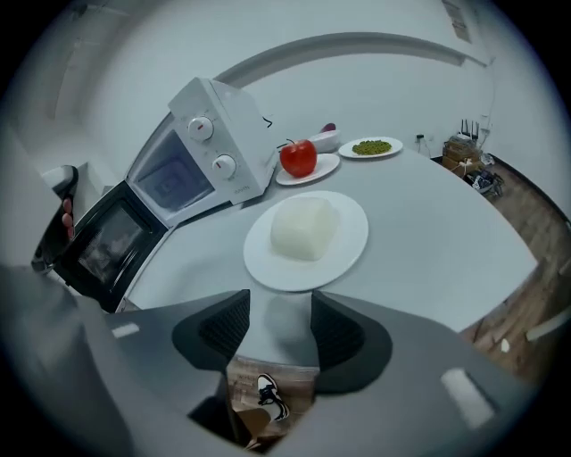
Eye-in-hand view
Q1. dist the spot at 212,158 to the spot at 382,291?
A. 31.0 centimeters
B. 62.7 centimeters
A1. A. 31.0 centimeters

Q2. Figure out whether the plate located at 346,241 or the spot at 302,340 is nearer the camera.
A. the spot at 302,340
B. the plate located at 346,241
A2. A. the spot at 302,340

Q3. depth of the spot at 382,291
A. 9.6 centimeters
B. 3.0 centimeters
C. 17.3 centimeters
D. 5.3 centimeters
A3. A. 9.6 centimeters

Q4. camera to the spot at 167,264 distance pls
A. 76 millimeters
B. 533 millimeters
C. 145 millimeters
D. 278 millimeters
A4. D. 278 millimeters

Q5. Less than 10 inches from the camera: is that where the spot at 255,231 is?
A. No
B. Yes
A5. B. Yes

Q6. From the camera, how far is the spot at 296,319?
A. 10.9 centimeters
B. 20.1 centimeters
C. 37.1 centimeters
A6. A. 10.9 centimeters

